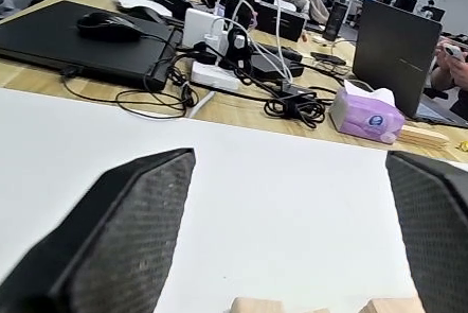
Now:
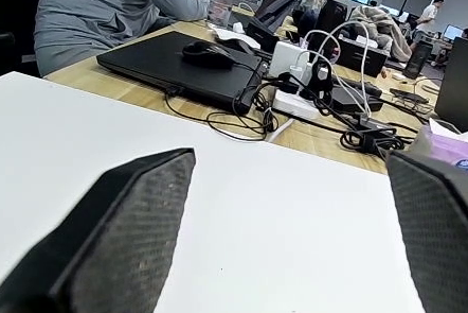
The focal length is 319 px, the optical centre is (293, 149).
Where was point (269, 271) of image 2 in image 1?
[199, 244]
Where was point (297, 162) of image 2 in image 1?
[220, 136]
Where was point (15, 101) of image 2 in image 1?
out of view
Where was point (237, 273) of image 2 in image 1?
hidden
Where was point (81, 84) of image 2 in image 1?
out of view
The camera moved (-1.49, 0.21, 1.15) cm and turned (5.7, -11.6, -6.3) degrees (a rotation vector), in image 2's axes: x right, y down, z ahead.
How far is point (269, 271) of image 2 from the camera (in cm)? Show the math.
Same point in image 1: (199, 244)
Lens distortion: small
Without the rotation = (199, 244) rotated by (-5.7, 11.6, 6.3) degrees = (253, 268)
Parallax in x = 253 − 269 = -16 px
Pixels from centre = 253 − 293 = -40 px
Depth = (focal length × move right − pixels from centre × move ahead) / parallax = (319 × (-1.49) − (-40) × 1.15) / (-16) = (-475.31 − (-46)) / (-16) = -429.31 / (-16) = 26.8 cm
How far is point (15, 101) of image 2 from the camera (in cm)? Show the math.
Same point in image 1: out of view, so can't triangulate
Depth ≈ 36.9 cm
